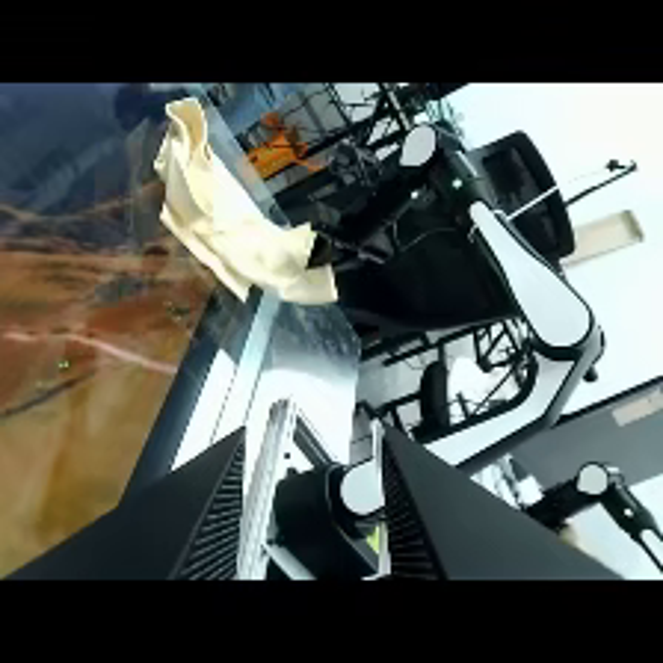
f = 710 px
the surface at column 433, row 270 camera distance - 1.743 m
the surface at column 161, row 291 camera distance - 0.792 m
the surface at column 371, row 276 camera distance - 1.790 m
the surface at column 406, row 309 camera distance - 1.803 m
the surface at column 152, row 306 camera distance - 0.767 m
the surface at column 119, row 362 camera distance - 0.687 m
